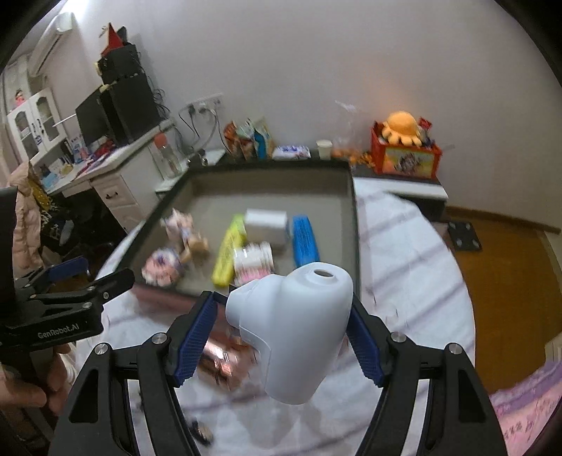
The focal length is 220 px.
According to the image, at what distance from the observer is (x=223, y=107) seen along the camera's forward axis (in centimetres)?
100.6

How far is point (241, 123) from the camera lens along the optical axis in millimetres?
1070

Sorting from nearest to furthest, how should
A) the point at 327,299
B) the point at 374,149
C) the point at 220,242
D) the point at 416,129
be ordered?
the point at 327,299, the point at 220,242, the point at 416,129, the point at 374,149

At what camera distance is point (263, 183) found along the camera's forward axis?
0.351 meters

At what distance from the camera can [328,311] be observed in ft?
0.237

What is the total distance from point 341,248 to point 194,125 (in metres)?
1.241

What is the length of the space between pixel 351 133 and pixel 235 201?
82.9 centimetres

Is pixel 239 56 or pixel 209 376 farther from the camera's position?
pixel 239 56

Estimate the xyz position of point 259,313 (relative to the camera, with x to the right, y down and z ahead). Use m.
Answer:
(-0.007, 0.028, 0.080)

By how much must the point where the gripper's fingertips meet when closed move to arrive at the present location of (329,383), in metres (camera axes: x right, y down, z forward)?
(0.046, 0.092, 0.031)

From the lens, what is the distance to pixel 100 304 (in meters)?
0.104

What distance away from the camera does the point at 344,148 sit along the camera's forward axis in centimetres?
97.8

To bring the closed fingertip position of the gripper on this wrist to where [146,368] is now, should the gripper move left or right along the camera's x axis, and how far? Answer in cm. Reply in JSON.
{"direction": "left", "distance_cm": 4.4}

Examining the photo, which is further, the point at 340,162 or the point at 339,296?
the point at 340,162

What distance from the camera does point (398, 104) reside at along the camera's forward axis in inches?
30.95

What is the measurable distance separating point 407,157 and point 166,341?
40.89 inches

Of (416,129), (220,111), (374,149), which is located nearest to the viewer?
(416,129)

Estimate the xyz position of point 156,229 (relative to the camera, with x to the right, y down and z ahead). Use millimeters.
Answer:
(-184, -16, 294)

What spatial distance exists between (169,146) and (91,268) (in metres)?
1.324

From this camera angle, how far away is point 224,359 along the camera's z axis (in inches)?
6.10

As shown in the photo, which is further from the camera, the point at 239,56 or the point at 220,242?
the point at 239,56

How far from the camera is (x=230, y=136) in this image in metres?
1.030

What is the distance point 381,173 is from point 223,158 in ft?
2.827

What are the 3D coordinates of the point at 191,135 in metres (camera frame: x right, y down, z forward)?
(-0.532, -0.651, 1.157)

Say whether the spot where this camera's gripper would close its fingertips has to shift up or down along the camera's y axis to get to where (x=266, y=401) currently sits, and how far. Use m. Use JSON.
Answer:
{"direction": "down", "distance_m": 0.110}

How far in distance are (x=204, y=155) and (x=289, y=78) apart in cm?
66.6

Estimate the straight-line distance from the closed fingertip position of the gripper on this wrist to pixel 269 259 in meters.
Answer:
0.107
